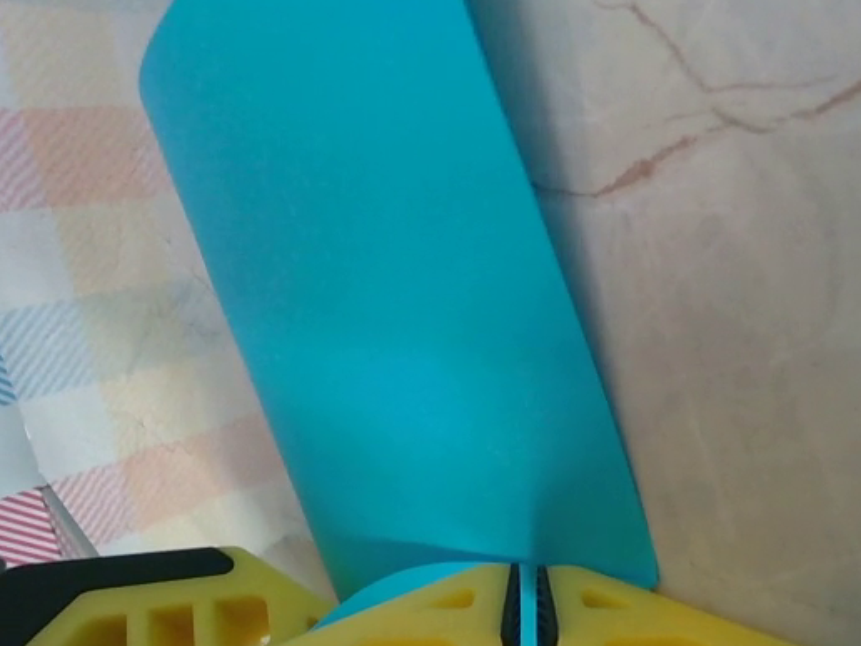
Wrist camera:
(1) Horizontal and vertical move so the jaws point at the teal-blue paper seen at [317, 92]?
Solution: left: 2.9 cm, up: 6.5 cm
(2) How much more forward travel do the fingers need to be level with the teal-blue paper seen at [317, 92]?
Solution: about 2.9 cm
